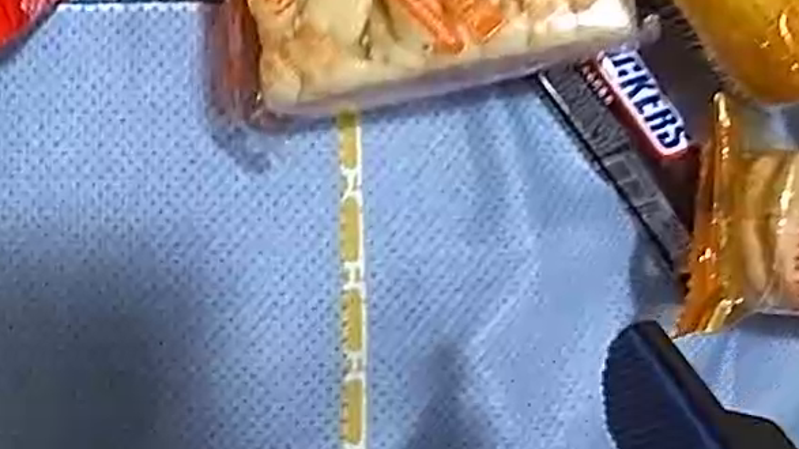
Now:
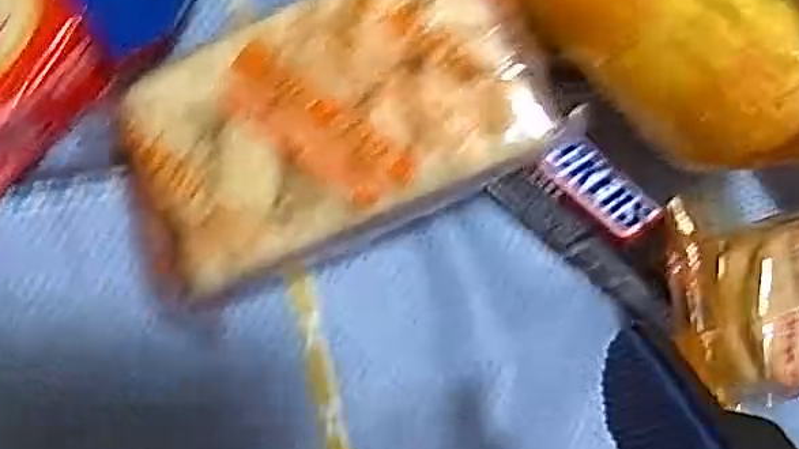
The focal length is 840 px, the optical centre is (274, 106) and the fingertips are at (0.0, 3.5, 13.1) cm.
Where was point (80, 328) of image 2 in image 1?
[130, 131]
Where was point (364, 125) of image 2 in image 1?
out of view
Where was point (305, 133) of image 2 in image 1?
out of view
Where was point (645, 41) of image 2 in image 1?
out of view
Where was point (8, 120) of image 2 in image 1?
out of view
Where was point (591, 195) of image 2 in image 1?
[640, 107]
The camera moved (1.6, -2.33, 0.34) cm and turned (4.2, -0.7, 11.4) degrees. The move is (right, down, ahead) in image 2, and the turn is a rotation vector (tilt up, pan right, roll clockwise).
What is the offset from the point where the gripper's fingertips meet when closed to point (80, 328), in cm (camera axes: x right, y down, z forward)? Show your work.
Match in image 1: (130, 131)
Lens distortion: too large to triangulate
Depth ≈ 17.7 cm
Right of the camera ≈ -4.3 cm
Down from the camera ≈ 4.9 cm
From the fingertips = (right, down, depth) - fingertips = (-4.3, 4.9, 17.7) - (0.0, 3.5, 13.1) = (-4.3, 1.4, 4.6) cm
Between the fingers? no
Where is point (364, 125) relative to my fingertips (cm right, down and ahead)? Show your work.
Match in image 1: out of view, so can't triangulate
Depth ≈ 15.6 cm
Right of the camera = (x - centre x) · depth / focal length = (364 - 274) · 15.6 / 840 = 1.7 cm
Down from the camera = (y - centre y) · depth / focal length = (125 - 106) · 15.6 / 840 = 0.4 cm
From the fingertips = (right, down, depth) - fingertips = (1.7, 0.4, 15.6) - (0.0, 3.5, 13.1) = (1.7, -3.1, 2.5) cm
Between the fingers? no
